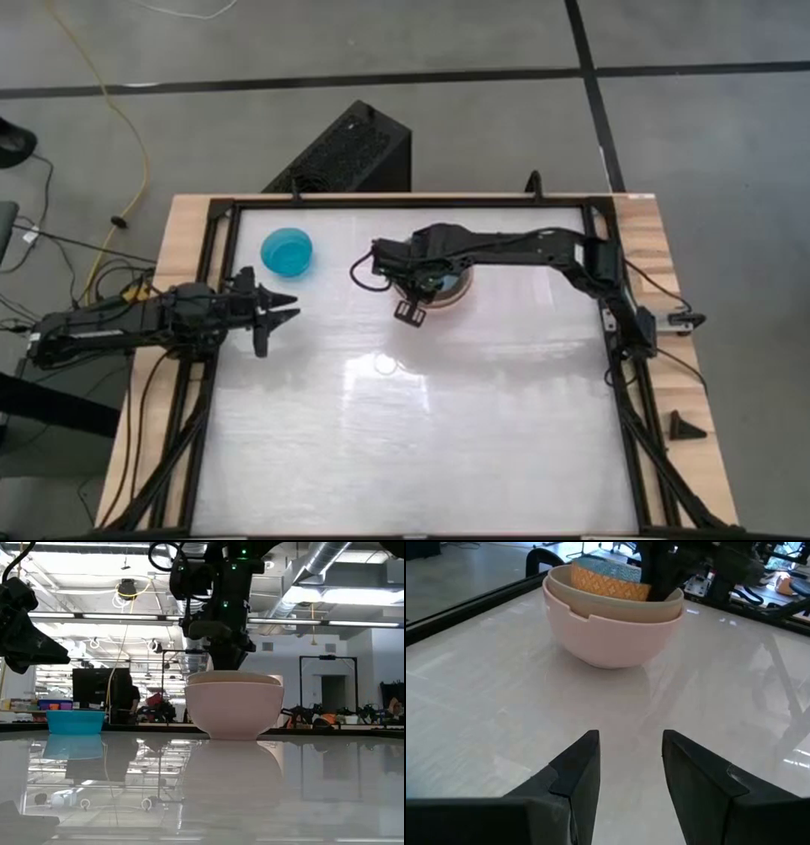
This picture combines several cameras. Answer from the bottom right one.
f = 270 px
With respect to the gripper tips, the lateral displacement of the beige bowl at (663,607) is 5.0 centimetres right.
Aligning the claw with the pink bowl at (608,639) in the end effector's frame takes 0.8 centimetres left and 1.3 centimetres up.
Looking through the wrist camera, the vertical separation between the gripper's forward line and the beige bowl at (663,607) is 4.5 centimetres up.
